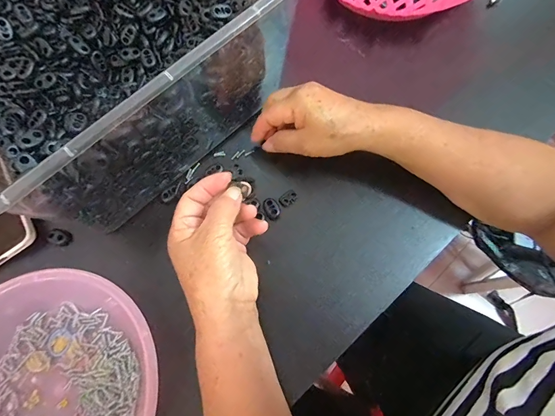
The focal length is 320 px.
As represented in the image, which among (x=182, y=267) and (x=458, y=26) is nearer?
(x=182, y=267)

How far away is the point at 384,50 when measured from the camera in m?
1.02

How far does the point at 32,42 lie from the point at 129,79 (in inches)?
3.44

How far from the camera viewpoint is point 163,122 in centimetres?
25.9

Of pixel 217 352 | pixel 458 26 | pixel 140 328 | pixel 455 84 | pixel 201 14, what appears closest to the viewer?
pixel 217 352

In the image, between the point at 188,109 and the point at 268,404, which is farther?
the point at 188,109

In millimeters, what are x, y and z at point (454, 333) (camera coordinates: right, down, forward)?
(248, 178, 467)

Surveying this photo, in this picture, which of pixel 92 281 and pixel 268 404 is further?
pixel 92 281

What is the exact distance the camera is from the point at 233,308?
23.4 cm

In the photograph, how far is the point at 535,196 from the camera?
27.2 cm

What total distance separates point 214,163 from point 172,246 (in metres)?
0.12

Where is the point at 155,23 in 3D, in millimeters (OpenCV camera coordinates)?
(-125, -187, 324)

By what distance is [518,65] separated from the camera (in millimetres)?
919

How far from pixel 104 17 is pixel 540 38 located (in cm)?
100.2

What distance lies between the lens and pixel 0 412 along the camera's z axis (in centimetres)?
26.6

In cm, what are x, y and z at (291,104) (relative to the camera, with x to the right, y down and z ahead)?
(1.2, -9.3, 29.1)

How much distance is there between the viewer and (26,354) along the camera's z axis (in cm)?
28.1

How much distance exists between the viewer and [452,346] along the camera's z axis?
46.6 cm

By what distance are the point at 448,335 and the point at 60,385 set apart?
47.4cm

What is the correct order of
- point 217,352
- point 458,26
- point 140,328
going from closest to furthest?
point 217,352, point 140,328, point 458,26

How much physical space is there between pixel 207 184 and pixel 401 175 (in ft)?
0.63

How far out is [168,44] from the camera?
1.061 ft

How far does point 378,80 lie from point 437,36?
21.0 cm
